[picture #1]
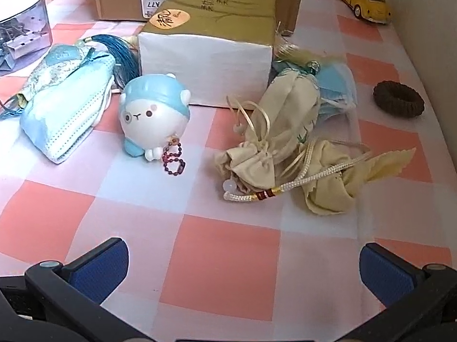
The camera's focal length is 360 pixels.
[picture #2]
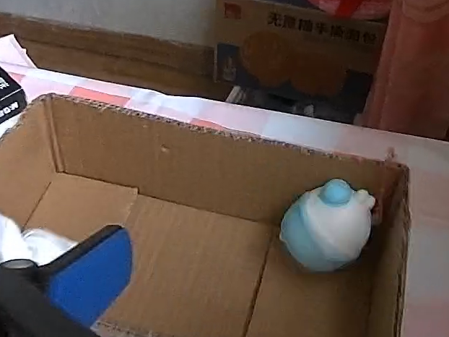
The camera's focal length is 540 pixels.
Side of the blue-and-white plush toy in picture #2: right.
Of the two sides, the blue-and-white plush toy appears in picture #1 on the left.
